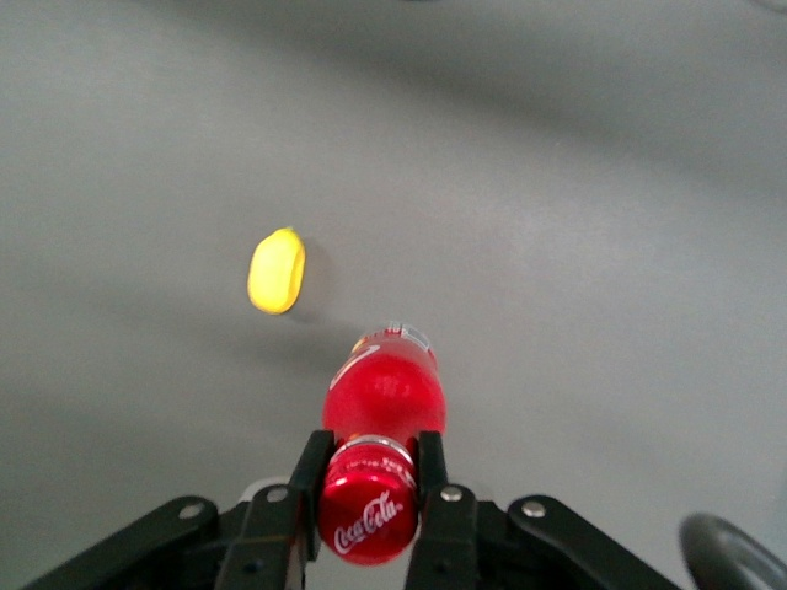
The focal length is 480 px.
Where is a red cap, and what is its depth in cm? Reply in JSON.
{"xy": [367, 503], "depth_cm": 11.3}
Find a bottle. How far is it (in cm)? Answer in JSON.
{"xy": [384, 398], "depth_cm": 16.1}
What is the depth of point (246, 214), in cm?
50.2
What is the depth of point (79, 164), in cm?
50.9
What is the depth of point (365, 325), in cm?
50.6
